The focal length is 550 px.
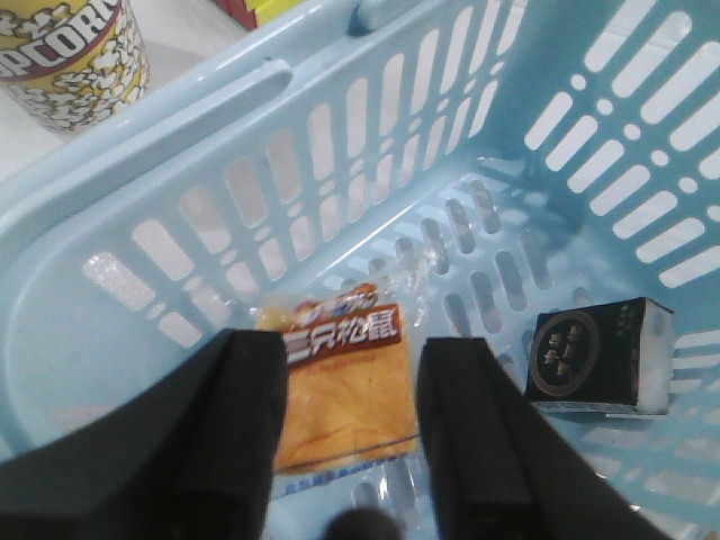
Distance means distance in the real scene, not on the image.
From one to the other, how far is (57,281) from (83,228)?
0.020 metres

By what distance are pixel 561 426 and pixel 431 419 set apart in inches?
9.61

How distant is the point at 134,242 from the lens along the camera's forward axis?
0.638 ft

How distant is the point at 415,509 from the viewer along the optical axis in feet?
0.992

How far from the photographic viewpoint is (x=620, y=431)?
27.6cm

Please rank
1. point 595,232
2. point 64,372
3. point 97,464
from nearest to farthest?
point 97,464 < point 64,372 < point 595,232

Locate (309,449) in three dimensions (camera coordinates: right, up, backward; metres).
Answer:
(-0.024, -0.097, -0.264)

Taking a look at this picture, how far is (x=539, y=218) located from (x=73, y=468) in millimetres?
335

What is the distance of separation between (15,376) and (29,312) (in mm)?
20

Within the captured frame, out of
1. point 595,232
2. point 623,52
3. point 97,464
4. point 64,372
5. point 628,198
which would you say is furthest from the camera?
point 595,232

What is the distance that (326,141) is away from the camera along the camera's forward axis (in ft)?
0.766

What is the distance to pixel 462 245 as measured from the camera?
35.3 centimetres

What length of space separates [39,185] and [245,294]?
156 millimetres

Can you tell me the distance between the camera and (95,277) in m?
0.193

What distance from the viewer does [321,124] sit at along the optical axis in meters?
0.220

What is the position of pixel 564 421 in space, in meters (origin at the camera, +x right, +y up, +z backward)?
(0.113, -0.098, -0.309)

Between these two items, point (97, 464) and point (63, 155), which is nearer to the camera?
point (97, 464)

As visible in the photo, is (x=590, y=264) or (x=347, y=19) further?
(x=590, y=264)

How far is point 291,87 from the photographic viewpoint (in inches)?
7.58

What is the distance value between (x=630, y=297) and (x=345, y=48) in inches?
9.89

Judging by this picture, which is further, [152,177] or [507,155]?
[507,155]

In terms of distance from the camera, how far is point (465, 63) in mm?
266

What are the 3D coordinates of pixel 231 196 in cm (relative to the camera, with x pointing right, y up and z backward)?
(-5.0, 1.9, -21.3)
